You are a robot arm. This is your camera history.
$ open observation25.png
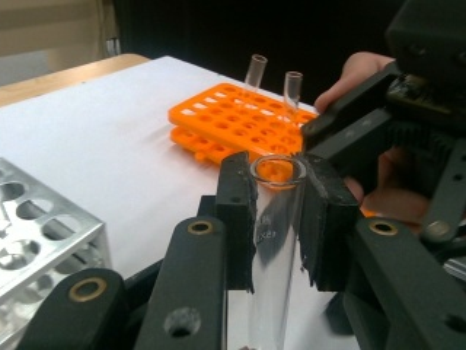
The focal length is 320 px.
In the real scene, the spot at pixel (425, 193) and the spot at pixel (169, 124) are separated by 32.4 cm, point to point.
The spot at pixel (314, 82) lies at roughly 110.1 cm from the camera.
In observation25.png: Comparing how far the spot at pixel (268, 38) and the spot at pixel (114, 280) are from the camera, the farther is the spot at pixel (268, 38).
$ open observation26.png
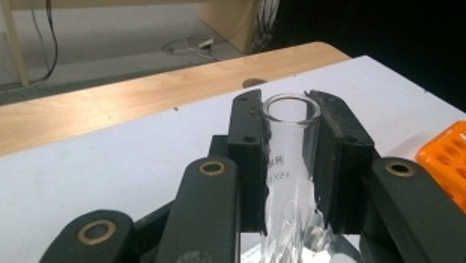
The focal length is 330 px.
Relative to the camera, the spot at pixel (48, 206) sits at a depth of 26.3 cm.
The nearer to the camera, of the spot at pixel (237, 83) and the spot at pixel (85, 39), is the spot at pixel (237, 83).
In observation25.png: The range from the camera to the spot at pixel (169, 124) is 42.2 cm.
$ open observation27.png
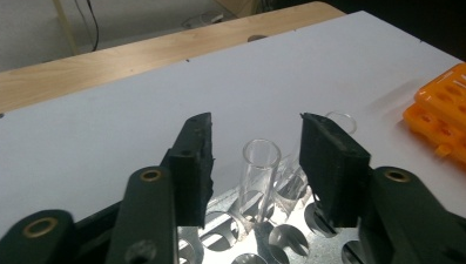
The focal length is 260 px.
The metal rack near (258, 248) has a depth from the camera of 11.4 cm.
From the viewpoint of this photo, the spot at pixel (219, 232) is 11.7 cm away.
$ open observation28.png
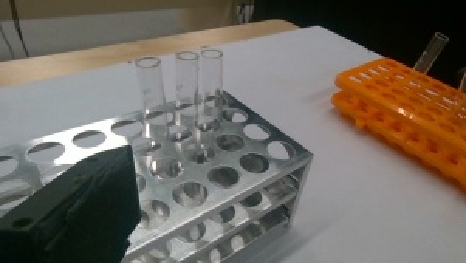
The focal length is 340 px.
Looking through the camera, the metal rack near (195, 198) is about 18.3 cm away.
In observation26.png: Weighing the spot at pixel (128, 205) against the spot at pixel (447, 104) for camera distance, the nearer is the spot at pixel (128, 205).
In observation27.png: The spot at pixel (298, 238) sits 11.9 cm from the camera.
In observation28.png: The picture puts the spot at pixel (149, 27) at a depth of 219.9 cm.
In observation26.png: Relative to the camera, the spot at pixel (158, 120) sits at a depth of 36.0 cm.
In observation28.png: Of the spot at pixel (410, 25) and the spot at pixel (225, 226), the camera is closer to the spot at pixel (225, 226).
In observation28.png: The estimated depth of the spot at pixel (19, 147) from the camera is 19.6 cm.
